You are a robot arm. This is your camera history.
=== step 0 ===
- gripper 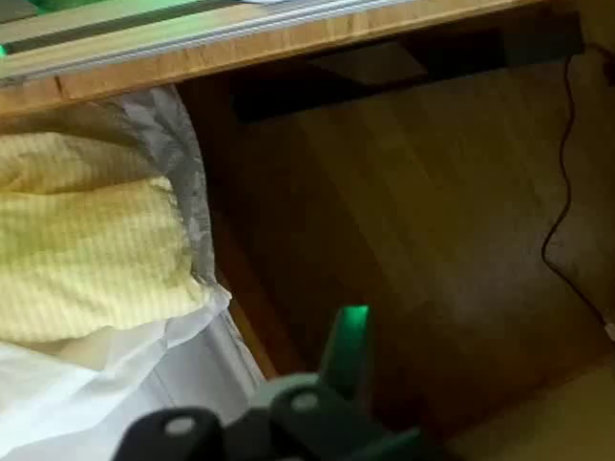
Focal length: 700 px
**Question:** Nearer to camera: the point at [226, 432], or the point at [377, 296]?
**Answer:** point at [226, 432]

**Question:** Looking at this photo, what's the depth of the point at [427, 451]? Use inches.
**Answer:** 3.7

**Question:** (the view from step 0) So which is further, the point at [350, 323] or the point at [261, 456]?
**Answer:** point at [350, 323]

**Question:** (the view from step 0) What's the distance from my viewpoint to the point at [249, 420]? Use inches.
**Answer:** 4.8

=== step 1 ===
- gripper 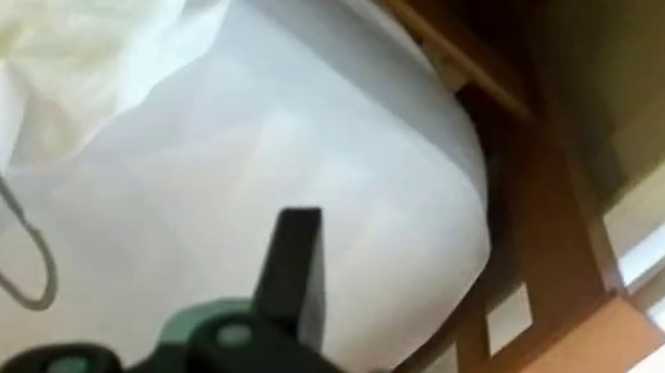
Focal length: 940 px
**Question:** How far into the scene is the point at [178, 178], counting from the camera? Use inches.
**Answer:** 31.0

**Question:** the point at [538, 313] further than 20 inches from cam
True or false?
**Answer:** true

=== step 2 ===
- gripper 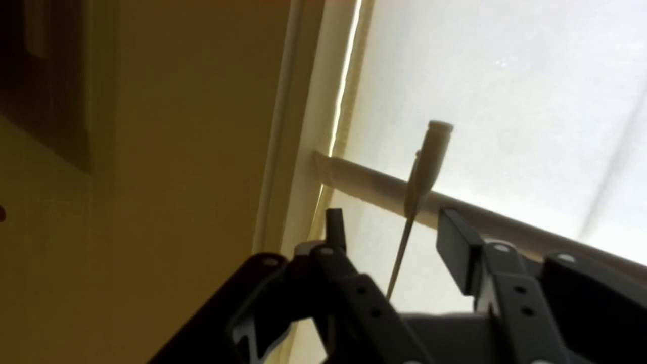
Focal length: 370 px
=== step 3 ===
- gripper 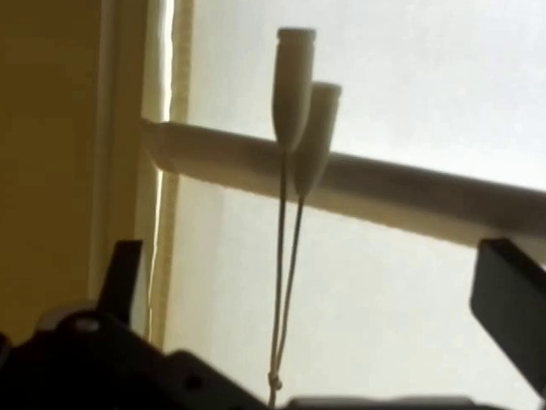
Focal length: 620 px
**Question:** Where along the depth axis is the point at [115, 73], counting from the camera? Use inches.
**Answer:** 8.3

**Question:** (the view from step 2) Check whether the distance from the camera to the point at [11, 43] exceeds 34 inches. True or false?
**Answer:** false

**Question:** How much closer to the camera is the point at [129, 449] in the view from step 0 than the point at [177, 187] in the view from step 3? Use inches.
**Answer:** 4.3

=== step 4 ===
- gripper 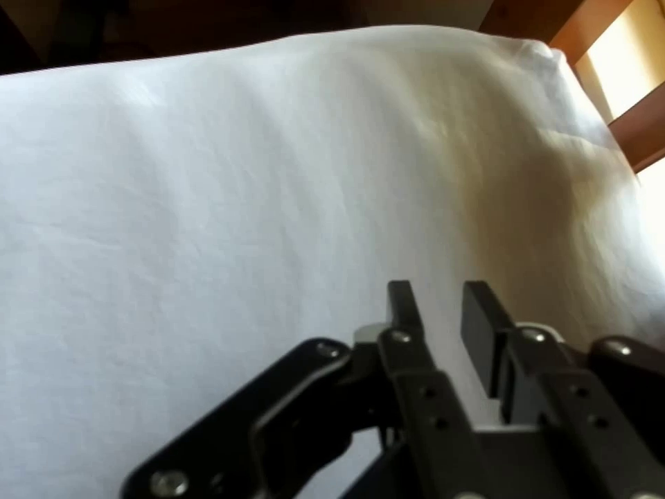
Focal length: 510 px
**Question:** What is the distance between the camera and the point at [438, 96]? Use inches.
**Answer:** 9.9

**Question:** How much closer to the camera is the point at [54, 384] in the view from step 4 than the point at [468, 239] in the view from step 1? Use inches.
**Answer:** 23.9

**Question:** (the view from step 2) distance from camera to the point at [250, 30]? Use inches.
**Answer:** 7.8

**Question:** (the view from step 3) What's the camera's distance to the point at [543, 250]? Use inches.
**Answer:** 6.3

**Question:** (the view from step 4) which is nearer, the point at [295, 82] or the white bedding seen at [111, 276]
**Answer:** white bedding seen at [111, 276]

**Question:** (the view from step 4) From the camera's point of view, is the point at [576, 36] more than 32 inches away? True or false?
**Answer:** false

